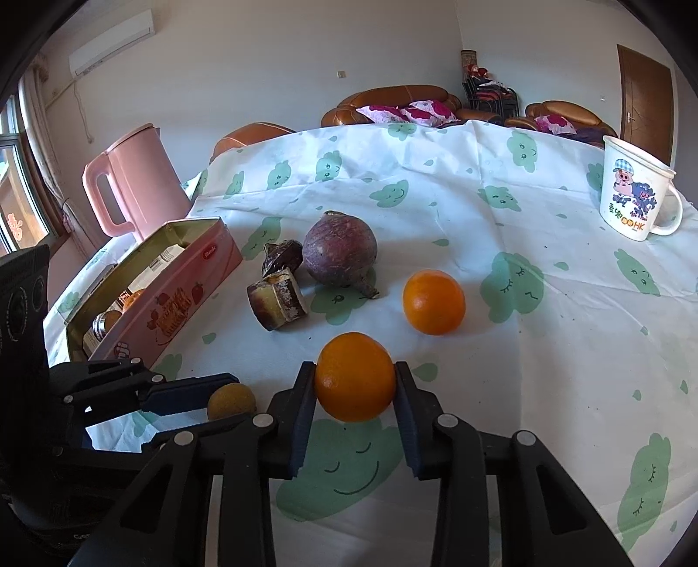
pixel (475, 154) observed depth - 0.289 meters
pixel (447, 219) observed depth - 0.227 meters
pixel (151, 214) observed depth - 0.374 meters
pixel (181, 394) observed depth - 0.116 meters
pixel (186, 206) observed depth - 0.435 meters
pixel (272, 445) observed depth - 0.070 meters
viewer distance to pixel (137, 326) - 0.159 meters
